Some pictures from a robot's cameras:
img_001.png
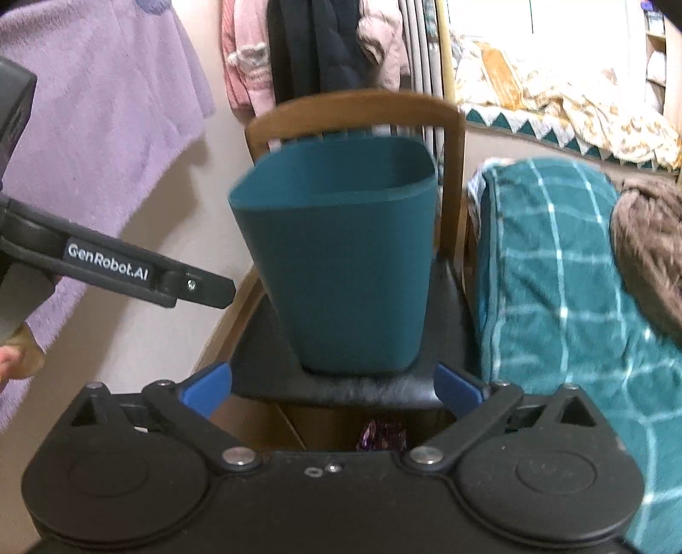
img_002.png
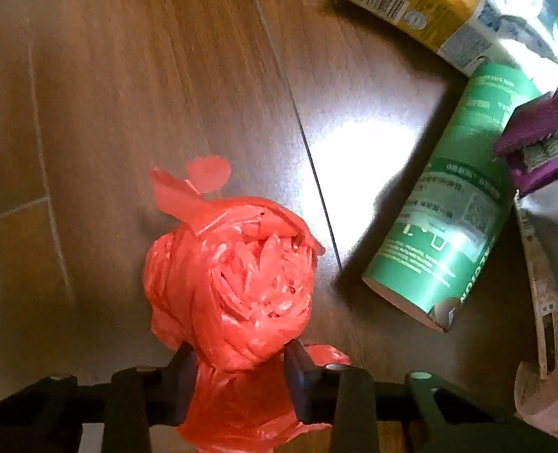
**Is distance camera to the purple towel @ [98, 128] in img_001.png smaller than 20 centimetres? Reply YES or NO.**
NO.

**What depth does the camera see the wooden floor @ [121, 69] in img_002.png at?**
18.5 centimetres.

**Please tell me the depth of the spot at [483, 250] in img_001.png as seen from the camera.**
54.0 centimetres.

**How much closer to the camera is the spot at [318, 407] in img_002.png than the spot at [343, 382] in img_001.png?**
38.2 centimetres.

